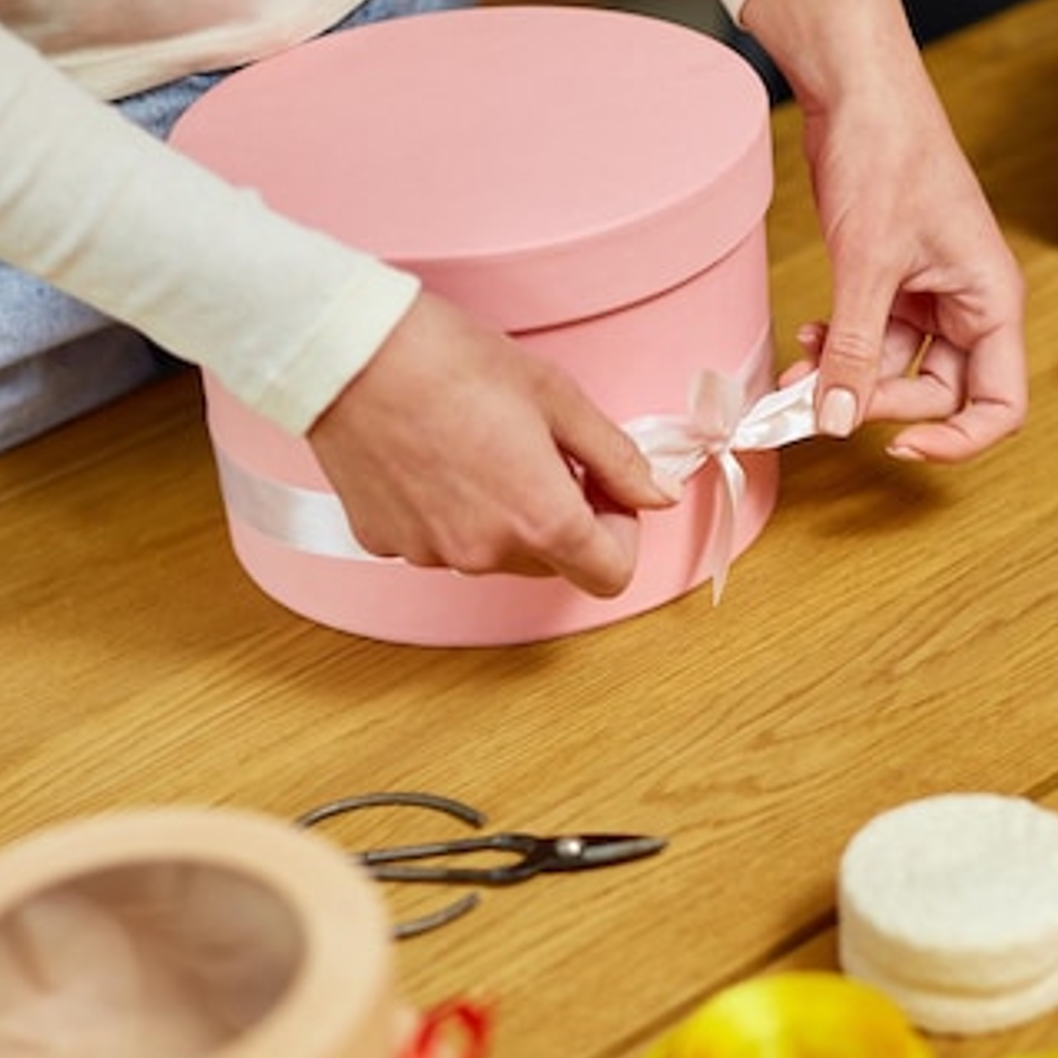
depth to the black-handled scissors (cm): 130
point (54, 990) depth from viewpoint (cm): 113
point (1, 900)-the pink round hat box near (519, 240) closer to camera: point (1, 900)
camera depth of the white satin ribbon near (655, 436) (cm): 138
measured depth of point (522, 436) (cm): 130
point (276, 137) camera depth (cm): 142
